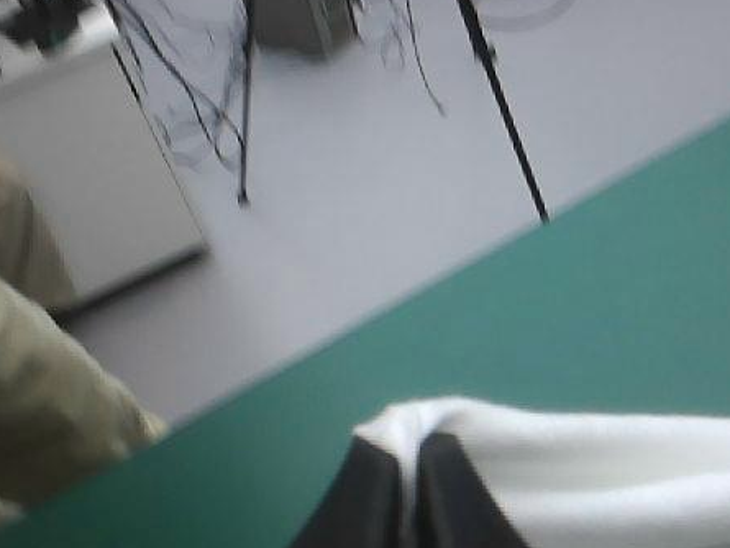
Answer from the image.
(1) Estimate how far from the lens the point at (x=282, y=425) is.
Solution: About 67.5 centimeters.
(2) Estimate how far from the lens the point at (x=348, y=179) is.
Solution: About 224.7 centimeters.
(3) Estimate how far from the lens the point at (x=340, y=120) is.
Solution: About 246.0 centimeters.
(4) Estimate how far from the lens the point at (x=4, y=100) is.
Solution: About 177.3 centimeters.
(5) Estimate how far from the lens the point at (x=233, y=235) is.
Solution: About 220.0 centimeters.
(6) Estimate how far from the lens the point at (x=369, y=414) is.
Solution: About 66.0 centimeters.
